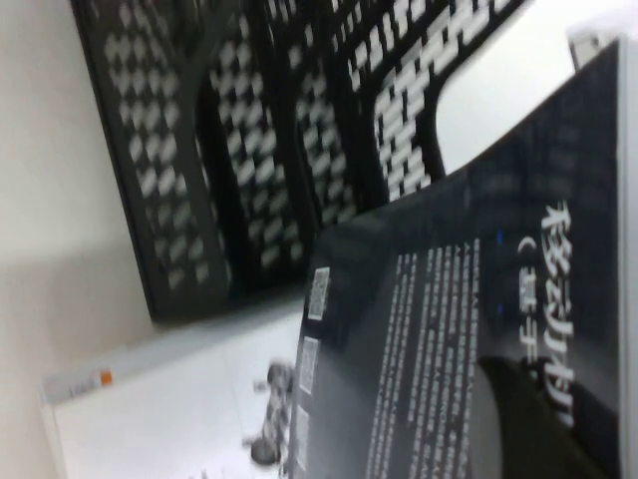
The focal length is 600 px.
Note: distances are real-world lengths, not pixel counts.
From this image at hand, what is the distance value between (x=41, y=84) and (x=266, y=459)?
1.035 ft

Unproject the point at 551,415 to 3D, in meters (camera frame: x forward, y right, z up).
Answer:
(0.087, 0.034, -0.024)

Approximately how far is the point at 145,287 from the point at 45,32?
8.18 inches

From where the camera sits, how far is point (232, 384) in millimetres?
395

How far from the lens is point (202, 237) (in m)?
0.405

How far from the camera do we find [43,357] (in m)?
0.410

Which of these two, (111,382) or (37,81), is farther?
(37,81)

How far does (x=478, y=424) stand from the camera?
110mm

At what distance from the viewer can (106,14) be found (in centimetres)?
44.7

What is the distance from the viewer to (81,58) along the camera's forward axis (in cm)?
47.4

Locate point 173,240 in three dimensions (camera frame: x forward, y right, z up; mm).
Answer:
(426, -100, 5)

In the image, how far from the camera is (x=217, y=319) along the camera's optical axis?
0.429 m

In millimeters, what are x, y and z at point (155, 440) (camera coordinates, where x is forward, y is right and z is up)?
(353, -93, -113)

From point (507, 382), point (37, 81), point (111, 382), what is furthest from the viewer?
point (37, 81)

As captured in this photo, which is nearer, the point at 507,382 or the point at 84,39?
the point at 507,382

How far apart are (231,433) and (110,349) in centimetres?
11.7

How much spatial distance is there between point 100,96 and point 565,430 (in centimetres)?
45.3

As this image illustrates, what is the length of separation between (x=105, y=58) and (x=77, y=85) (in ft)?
0.107

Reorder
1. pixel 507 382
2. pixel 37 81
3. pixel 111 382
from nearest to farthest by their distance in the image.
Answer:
1. pixel 507 382
2. pixel 111 382
3. pixel 37 81

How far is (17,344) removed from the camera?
40.1 cm

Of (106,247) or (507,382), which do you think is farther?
(106,247)

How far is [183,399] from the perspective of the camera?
0.371m

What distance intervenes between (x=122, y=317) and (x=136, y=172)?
0.109 meters
